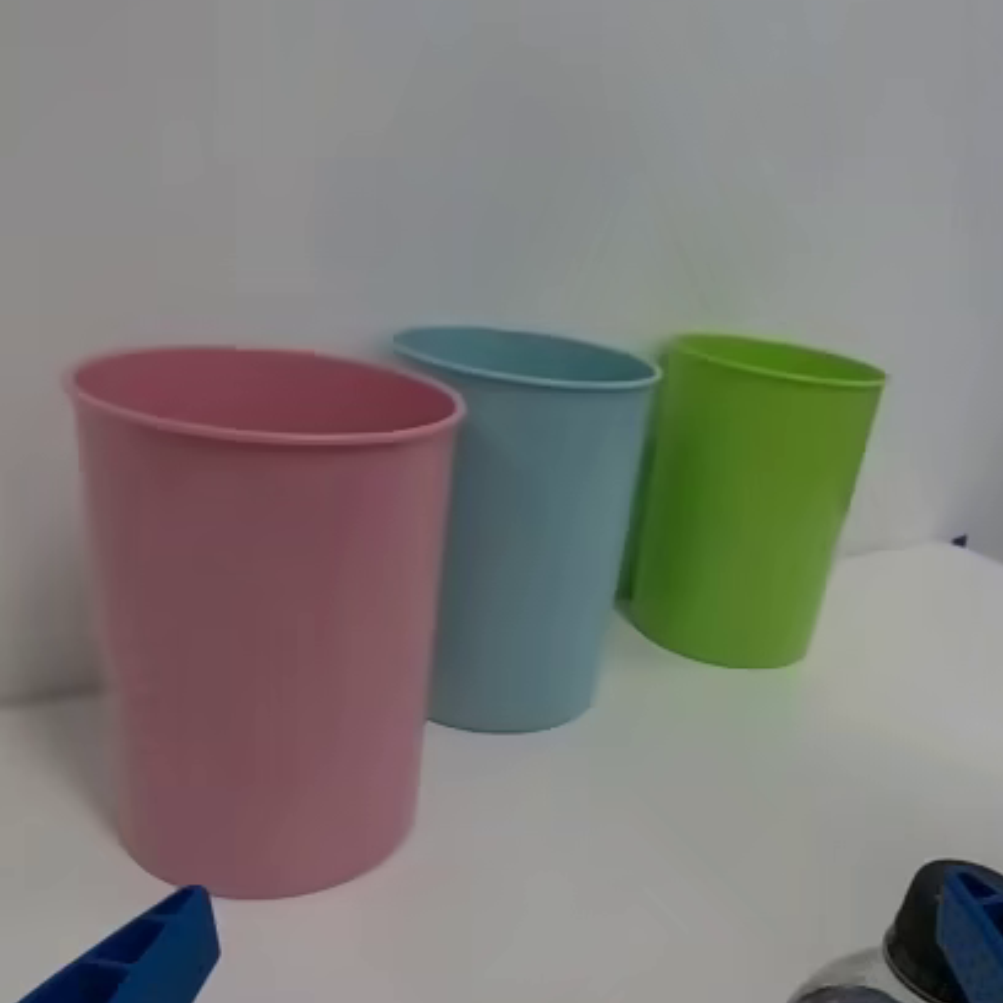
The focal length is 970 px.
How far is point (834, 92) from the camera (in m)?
0.726
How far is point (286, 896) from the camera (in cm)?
45.2
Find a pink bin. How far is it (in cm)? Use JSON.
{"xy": [269, 576], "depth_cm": 37.9}
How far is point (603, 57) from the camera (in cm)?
60.8
